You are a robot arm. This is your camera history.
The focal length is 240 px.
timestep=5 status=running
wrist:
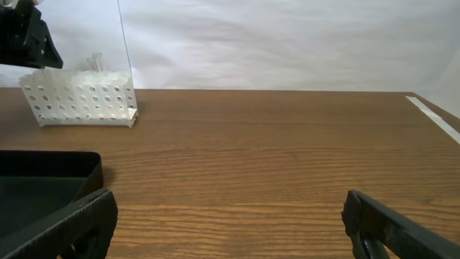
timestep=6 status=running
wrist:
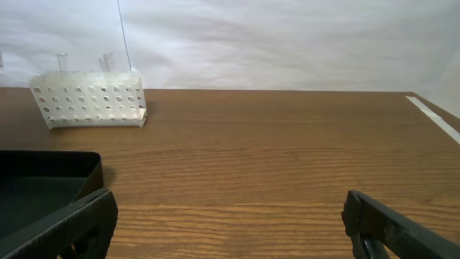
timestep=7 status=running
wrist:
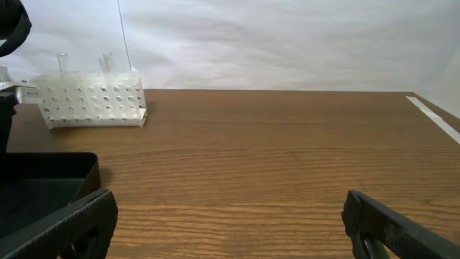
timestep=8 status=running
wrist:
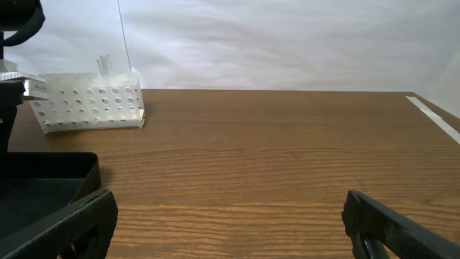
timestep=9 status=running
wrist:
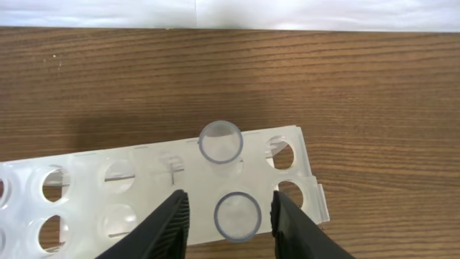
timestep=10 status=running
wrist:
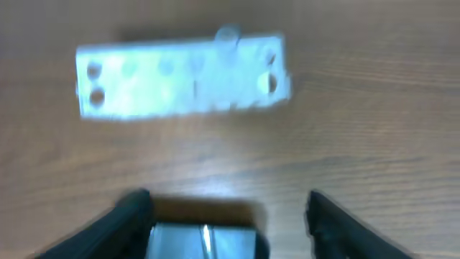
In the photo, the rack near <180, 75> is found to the left of the gripper.
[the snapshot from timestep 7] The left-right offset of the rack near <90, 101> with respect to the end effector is 25.3 centimeters left.
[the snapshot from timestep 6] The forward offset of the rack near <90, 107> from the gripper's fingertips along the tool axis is 31.7 centimeters.
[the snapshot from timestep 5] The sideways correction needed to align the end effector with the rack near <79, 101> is 27.2 centimeters left.
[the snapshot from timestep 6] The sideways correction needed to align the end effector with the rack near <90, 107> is 25.8 centimeters left.
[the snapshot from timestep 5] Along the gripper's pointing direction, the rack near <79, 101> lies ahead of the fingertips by 31.4 centimeters.
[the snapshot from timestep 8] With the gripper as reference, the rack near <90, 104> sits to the left.
